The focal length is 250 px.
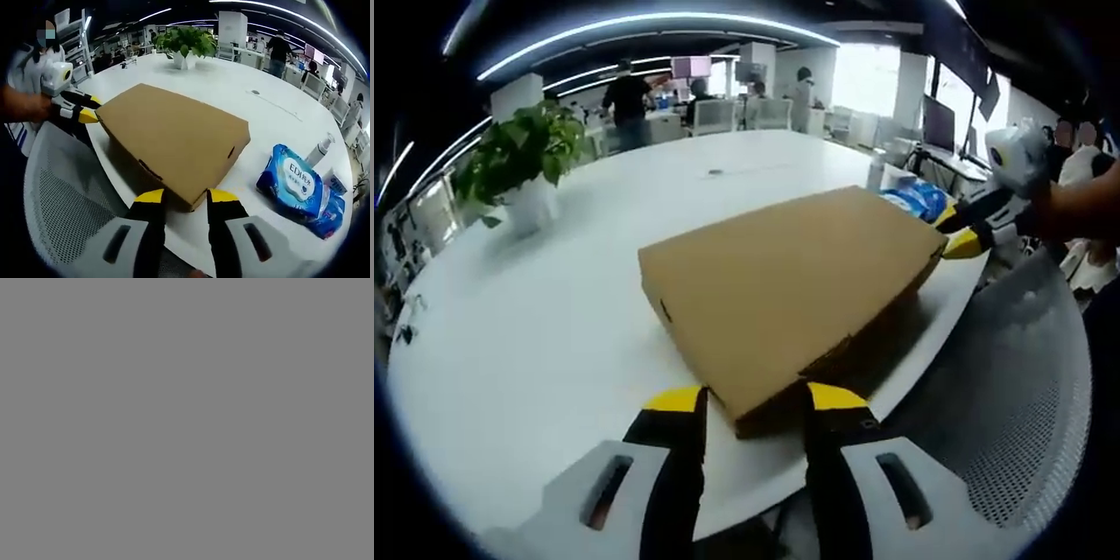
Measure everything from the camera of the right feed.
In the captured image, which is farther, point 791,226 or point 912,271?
point 791,226

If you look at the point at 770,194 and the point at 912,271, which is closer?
the point at 912,271

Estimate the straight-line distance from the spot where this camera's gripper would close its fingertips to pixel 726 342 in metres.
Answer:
0.02

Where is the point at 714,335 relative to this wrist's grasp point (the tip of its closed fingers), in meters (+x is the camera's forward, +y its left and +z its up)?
(0.004, 0.020, 0.020)

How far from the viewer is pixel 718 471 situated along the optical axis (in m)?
0.14

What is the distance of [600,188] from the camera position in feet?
1.80

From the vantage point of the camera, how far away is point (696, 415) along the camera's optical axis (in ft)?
0.27

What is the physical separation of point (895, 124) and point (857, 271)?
17.027 ft

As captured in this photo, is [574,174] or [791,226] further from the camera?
[574,174]

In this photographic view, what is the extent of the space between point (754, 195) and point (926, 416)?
0.47m

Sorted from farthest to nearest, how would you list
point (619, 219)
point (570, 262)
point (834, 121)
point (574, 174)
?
1. point (834, 121)
2. point (574, 174)
3. point (619, 219)
4. point (570, 262)

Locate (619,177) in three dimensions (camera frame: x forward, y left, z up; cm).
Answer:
(60.9, 40.9, 30.2)

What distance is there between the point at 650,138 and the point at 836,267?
3192 millimetres

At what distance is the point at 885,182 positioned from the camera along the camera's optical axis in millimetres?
618

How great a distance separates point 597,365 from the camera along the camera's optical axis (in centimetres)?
19.9

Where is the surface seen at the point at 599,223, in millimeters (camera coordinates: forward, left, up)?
(405, 308, 107)

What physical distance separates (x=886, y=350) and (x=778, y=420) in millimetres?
134

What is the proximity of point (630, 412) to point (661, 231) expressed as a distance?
0.939 feet

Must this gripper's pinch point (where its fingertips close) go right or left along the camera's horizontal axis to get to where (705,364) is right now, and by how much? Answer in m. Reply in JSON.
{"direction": "left", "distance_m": 0.023}

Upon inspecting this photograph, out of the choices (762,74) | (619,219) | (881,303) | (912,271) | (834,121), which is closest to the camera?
(881,303)

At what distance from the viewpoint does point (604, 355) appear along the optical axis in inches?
8.24

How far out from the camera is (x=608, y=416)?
0.17 meters

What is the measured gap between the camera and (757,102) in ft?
8.29

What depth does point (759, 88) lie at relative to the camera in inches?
104.74

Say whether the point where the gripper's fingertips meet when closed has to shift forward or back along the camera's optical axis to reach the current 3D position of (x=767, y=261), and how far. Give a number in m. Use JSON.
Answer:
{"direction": "forward", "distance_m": 0.050}

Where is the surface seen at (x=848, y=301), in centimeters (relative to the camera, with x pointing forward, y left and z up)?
(15.0, -5.9, -1.5)

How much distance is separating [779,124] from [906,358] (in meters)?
3.37
